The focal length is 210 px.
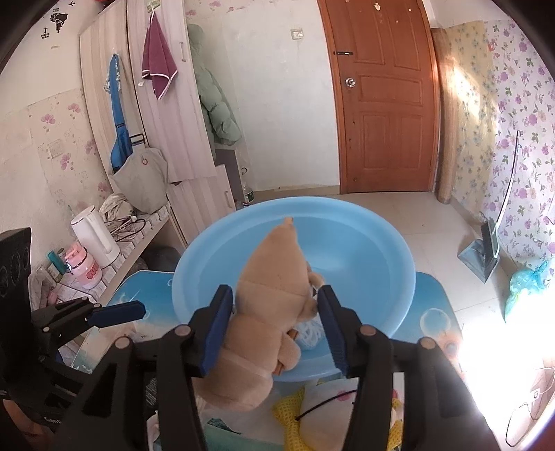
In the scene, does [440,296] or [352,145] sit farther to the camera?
[352,145]

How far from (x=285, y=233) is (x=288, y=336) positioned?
60 millimetres

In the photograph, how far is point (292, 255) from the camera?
116mm

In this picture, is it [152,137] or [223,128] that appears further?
[223,128]

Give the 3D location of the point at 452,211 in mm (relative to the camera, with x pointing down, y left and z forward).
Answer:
(-180, -1407, 1242)

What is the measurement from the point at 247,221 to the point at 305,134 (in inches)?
53.06

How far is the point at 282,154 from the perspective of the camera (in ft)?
5.050

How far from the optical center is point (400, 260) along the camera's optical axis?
18.6 cm

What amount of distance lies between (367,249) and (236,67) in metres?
1.546

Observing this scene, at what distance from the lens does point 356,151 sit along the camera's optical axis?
1.440m

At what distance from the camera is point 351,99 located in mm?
1213

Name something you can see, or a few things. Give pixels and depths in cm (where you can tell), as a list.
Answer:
- white kettle [93, 236]: 54.4 cm
- tan plush toy [267, 312]: 10.7 cm
- pink bottle [86, 271]
- blue basin [381, 243]: 22.8 cm

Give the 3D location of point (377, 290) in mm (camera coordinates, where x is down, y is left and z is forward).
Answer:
(62, -112, 209)

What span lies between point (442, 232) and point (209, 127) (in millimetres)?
1619

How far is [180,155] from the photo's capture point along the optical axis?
0.866 meters

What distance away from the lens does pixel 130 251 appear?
0.731 metres

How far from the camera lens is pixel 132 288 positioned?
343 mm

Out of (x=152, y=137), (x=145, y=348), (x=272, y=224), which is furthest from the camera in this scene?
(x=152, y=137)
